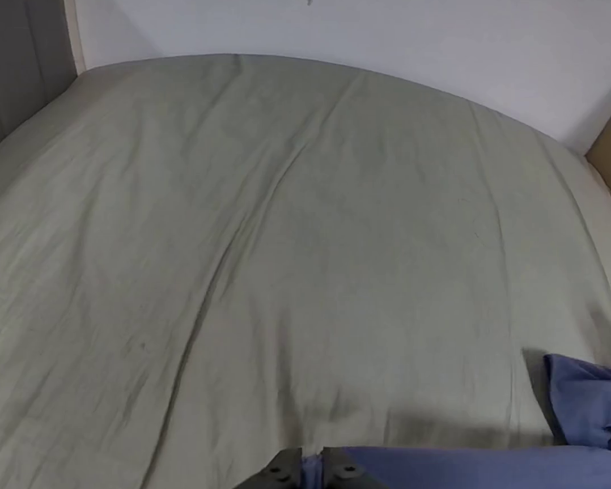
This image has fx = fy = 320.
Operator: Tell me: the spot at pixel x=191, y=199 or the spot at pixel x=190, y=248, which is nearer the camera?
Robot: The spot at pixel x=190, y=248
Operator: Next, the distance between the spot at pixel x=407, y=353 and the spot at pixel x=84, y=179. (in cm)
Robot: 40.0 cm
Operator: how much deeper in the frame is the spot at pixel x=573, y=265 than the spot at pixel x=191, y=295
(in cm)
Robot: 10.8 cm
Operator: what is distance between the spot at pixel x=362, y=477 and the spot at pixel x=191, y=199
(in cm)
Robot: 30.1 cm
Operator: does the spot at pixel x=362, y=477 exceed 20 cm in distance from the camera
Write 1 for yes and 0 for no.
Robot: 0
